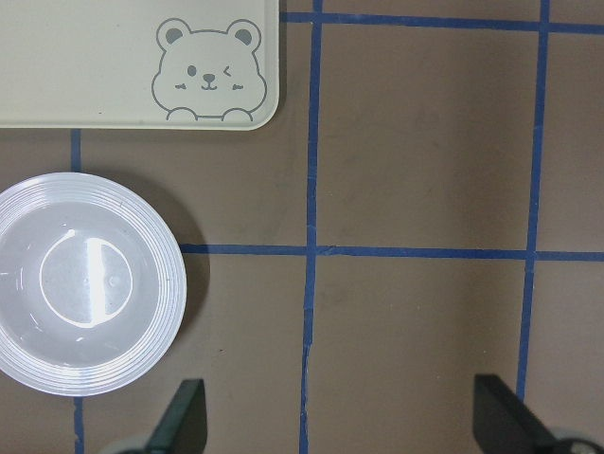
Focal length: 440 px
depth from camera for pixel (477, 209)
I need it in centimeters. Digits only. 47.0
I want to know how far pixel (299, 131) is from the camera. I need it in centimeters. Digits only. 45.7
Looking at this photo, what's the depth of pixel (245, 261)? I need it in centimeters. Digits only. 46.9
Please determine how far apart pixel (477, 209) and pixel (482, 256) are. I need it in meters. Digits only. 0.051
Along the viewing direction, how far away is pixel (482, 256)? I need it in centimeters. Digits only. 47.5
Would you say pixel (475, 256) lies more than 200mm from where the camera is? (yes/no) Yes
